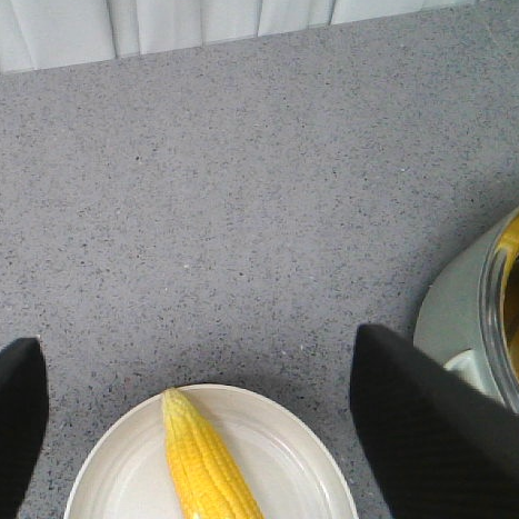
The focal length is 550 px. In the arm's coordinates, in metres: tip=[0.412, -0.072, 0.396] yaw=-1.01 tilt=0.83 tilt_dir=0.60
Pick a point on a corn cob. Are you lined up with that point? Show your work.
Corn cob: pixel (212, 490)
Going straight down, the gripper lands at: (202, 449)
Error right in the picture: about 0.006 m
Error up in the picture: about -0.023 m
Picture right, in the arm's axes = (cos(yaw), sin(yaw)) = (cos(-1.01), sin(-1.01)) = (0.532, -0.847)
Picture up, in the arm's axes = (-sin(yaw), cos(yaw)) = (0.847, 0.532)
Move = error right * picture right + error up * picture up = 0.006 * (0.532, -0.847) + (-0.023) * (0.847, 0.532) = (-0.016, -0.017) m
New position = tip + move = (0.412, -0.072) + (-0.016, -0.017) = (0.396, -0.089) m
Length of the move = sqrt((-0.016)^2 + (-0.017)^2) = 0.023 m
Lined up (within 0.02 m)? 0.023 >= 0.02, so no
